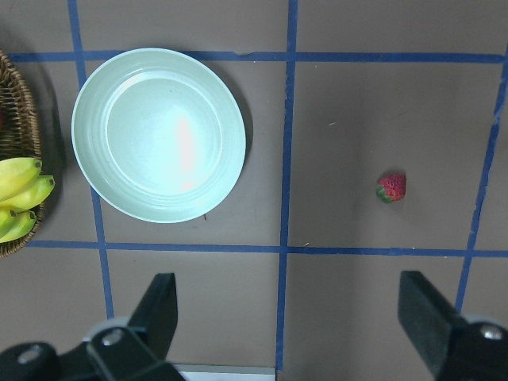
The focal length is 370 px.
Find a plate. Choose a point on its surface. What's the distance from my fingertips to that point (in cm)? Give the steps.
Where the fingertips would meet: at (287, 279), depth ~ 15.9 cm
Plate: at (159, 130), depth ~ 43.1 cm
Ahead = object depth - fingertip depth = 43.1 - 15.9 = 27.2 cm
Right of the fingertips ~ -12.8 cm
Down from the fingertips ~ -10.7 cm
Total distance = sqrt(ahead**2 + right**2 + down**2) = sqrt(27.2**2 + (-12.8)**2 + (-10.7)**2) = 31.9 cm
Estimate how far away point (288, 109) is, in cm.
42.4
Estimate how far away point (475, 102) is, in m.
0.417
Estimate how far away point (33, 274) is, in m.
0.502
